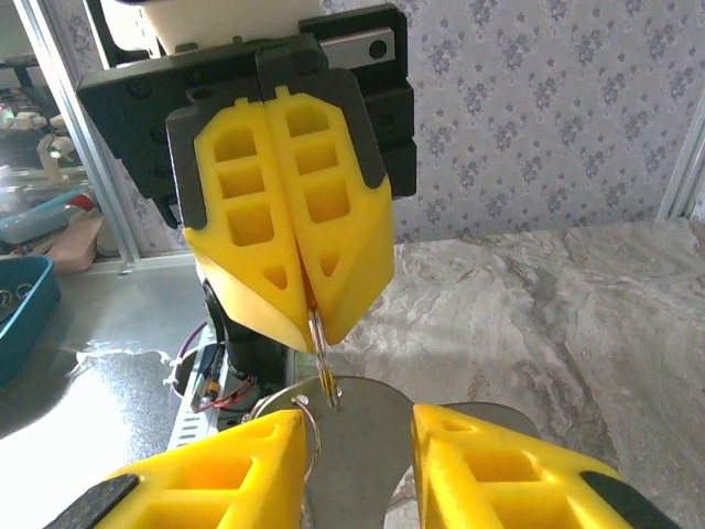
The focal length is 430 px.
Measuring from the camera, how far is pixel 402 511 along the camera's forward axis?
37.4 centimetres

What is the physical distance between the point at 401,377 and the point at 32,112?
41.84 inches

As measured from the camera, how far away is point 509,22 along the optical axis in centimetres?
63.4

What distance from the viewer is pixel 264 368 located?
495mm

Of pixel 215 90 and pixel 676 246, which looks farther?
pixel 676 246

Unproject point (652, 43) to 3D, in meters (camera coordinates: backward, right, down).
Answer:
(-0.669, 0.469, -0.348)

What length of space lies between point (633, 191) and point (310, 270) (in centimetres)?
90.6

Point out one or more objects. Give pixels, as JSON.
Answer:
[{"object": "keyring", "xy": [320, 351]}, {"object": "flat metal key", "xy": [355, 446]}]

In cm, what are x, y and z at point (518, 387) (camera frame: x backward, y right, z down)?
(-47.9, 18.4, 13.7)

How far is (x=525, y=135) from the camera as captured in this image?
730 millimetres

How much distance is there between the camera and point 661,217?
2.747ft

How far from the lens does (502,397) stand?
0.469 meters

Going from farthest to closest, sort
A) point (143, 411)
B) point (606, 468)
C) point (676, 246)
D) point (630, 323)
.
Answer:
point (676, 246) → point (630, 323) → point (143, 411) → point (606, 468)

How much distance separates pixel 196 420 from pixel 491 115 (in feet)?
2.051

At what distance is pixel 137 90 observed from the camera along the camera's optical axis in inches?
4.84

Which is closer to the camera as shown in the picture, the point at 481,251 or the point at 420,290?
the point at 420,290

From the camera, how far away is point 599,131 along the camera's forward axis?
73.9 centimetres

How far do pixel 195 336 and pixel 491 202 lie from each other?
0.557 meters
